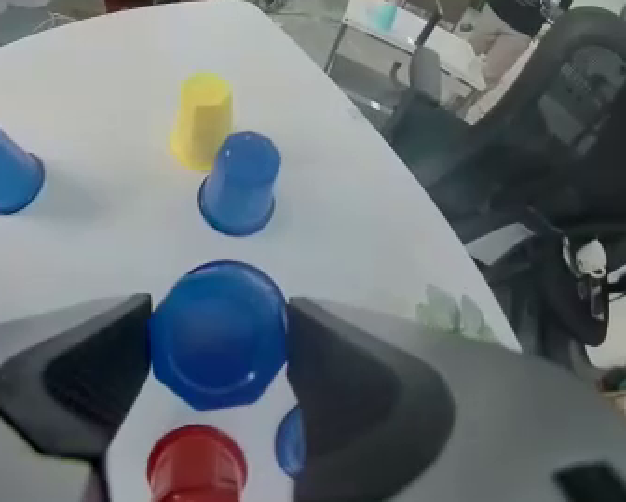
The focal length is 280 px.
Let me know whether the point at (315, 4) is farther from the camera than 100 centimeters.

yes

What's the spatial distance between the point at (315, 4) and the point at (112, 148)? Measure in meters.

I'd say 3.210 meters.

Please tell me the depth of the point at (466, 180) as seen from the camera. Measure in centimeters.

Looks like 62.0 centimeters.

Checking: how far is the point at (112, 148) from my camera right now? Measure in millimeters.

I'd estimate 219 millimeters.

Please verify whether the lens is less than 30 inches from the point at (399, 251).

yes

